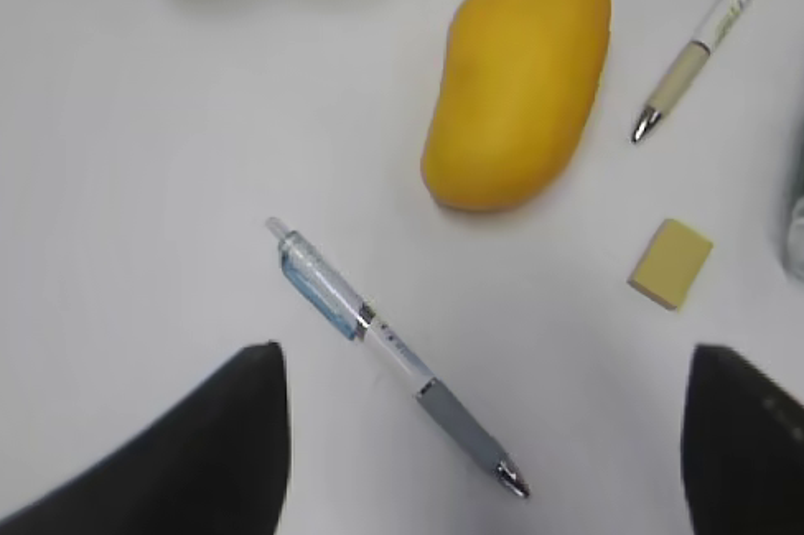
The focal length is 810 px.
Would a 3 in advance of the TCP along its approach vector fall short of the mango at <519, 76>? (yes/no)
Yes.

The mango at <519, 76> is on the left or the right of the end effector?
Right, that's it.

